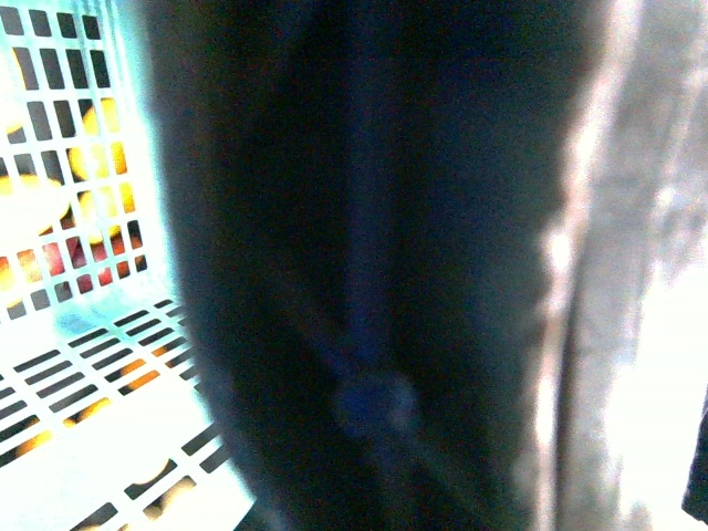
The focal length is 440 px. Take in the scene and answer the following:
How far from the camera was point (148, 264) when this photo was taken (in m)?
0.326

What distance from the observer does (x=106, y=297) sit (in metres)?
0.310

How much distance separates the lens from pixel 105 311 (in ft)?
1.022

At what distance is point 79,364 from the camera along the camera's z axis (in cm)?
26.3

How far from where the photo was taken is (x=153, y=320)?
1.005 ft

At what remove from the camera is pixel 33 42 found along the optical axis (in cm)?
25.2

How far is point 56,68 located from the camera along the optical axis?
26.3 centimetres

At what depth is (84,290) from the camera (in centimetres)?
30.0

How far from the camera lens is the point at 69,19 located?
0.864ft
